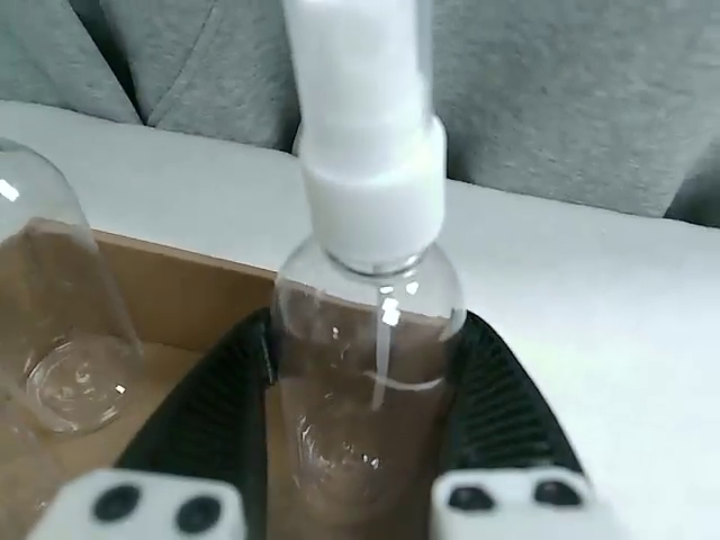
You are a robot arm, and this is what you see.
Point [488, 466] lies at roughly 8.3 centimetres from the camera.
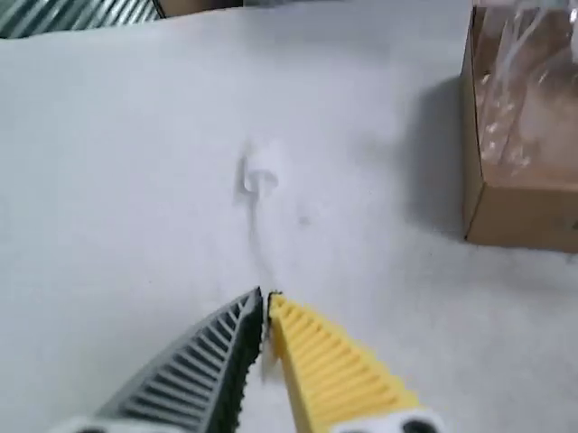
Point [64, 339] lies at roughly 24.4 centimetres from the camera.
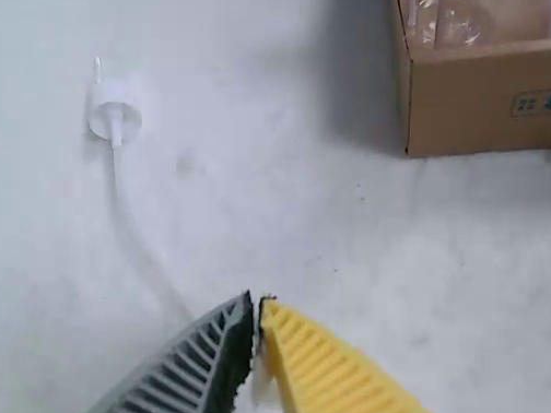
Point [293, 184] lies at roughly 21.8 centimetres from the camera.
